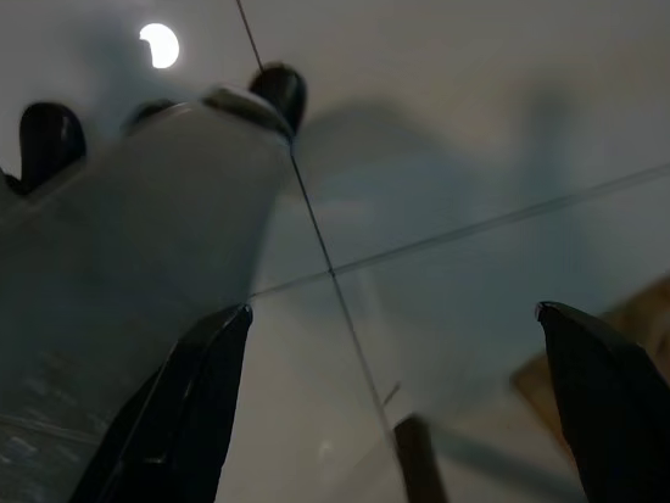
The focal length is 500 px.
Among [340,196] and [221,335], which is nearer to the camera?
[221,335]

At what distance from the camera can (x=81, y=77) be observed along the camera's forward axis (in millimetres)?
548

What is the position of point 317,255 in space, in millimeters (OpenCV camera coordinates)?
(-21, 4, 612)

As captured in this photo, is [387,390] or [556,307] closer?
[556,307]

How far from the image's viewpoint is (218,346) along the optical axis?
91 millimetres

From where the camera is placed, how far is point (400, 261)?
24.34 inches

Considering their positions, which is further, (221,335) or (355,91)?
(355,91)

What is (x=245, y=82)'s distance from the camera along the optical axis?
54.7 centimetres

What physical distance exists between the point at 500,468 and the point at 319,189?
0.515 m

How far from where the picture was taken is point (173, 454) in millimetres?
71

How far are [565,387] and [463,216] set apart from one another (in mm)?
519

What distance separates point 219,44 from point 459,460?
656 millimetres

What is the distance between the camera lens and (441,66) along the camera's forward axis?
54.6 cm

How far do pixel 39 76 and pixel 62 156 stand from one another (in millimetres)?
88

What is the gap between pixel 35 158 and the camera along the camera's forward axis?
564 millimetres

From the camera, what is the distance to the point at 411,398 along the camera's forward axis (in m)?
0.690

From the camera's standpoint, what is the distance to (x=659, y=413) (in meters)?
0.074

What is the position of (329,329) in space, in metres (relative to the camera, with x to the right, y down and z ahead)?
(-0.007, 0.102, 0.646)

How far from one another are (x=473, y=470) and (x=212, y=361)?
766 mm

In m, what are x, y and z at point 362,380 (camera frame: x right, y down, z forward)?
(0.038, 0.177, 0.675)
